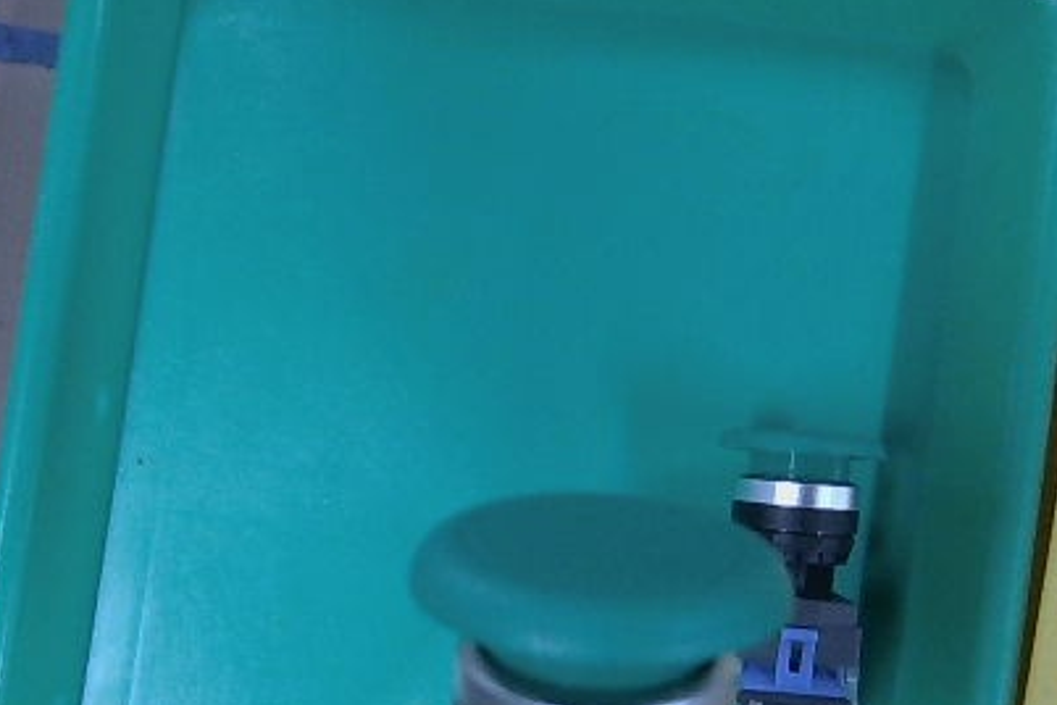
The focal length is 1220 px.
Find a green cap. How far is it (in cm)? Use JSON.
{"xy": [595, 595], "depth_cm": 12.3}
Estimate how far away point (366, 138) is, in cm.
32.1
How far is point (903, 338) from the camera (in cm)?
31.5
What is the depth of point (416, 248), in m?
0.320
